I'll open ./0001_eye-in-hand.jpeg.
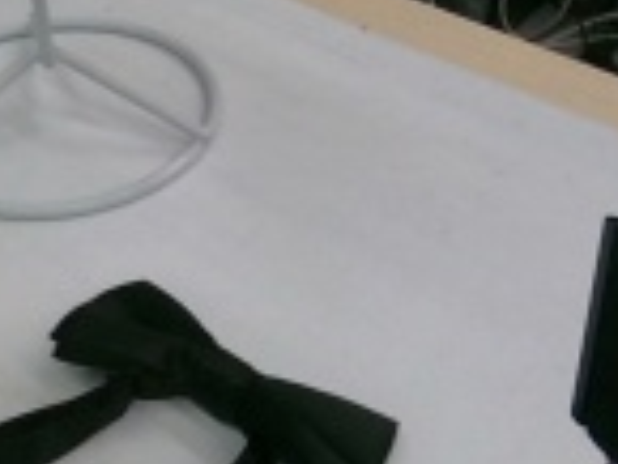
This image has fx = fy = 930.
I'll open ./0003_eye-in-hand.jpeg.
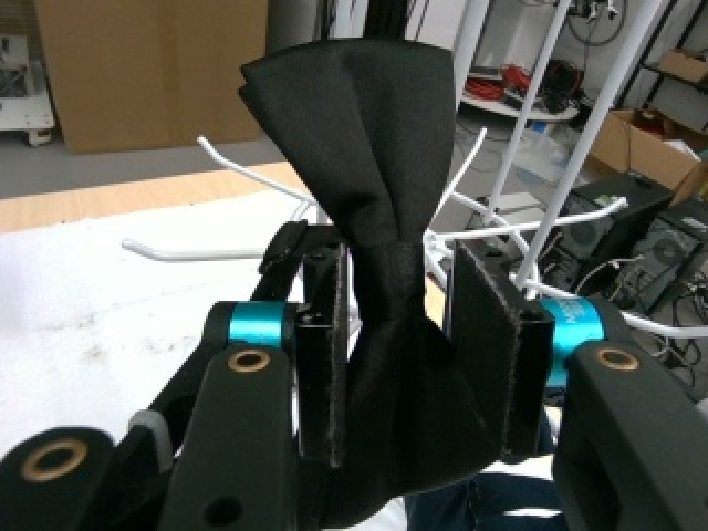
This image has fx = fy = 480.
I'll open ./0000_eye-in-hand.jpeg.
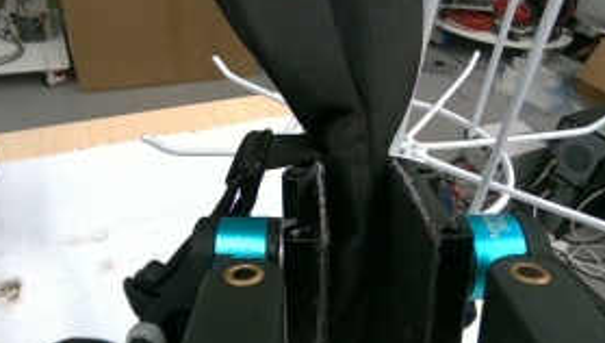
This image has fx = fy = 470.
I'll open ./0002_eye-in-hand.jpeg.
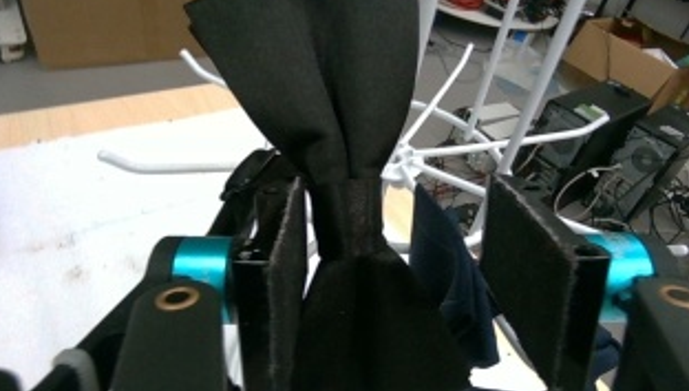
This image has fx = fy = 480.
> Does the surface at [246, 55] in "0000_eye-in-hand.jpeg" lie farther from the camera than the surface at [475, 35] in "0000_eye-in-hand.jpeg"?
nope
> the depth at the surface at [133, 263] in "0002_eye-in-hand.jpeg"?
I'd say 0.381 meters.
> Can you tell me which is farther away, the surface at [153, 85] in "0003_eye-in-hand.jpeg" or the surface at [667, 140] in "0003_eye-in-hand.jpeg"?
The surface at [667, 140] in "0003_eye-in-hand.jpeg", by depth.
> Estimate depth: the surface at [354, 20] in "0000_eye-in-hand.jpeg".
About 0.097 meters from the camera.
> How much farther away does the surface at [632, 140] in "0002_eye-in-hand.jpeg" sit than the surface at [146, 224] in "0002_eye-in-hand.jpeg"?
It's 1.048 meters deeper.
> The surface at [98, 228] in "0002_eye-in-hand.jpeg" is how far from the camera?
About 0.402 meters.
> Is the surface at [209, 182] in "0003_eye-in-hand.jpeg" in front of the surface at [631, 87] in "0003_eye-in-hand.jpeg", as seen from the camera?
yep
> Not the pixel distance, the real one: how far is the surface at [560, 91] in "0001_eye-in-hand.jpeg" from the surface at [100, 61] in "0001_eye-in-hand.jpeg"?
About 0.199 meters.
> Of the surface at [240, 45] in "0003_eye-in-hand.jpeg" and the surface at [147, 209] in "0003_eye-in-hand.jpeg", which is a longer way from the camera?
It would be the surface at [240, 45] in "0003_eye-in-hand.jpeg".
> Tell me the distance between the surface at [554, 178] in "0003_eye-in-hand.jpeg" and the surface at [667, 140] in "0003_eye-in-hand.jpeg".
Somewhere around 0.568 meters.
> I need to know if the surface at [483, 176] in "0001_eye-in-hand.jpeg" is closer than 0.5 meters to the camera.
yep
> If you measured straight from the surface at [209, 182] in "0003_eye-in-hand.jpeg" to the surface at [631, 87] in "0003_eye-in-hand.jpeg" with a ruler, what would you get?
It comes to 2.998 meters.
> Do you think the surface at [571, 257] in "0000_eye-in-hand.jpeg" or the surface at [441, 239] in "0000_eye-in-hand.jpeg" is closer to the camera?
Should be the surface at [441, 239] in "0000_eye-in-hand.jpeg".
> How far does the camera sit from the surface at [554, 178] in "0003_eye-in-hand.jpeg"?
Somewhere near 2.355 meters.
